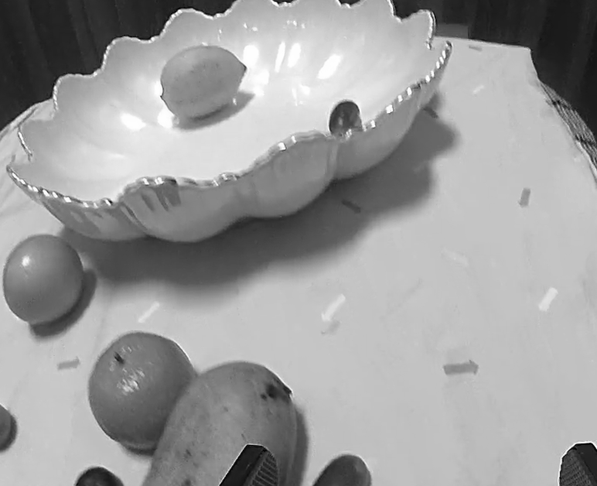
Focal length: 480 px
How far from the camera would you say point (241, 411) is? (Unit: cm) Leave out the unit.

14.8

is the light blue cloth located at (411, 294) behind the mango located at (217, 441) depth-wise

Yes

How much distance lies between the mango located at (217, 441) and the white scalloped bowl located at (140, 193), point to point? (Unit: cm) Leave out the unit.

10.3

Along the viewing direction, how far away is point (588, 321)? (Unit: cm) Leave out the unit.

17.5

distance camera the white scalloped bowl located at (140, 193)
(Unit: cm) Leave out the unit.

19.1

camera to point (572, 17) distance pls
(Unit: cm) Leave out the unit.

52.9

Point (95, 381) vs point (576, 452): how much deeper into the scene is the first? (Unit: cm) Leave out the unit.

8.5

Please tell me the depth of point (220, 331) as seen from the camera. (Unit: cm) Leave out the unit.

21.7

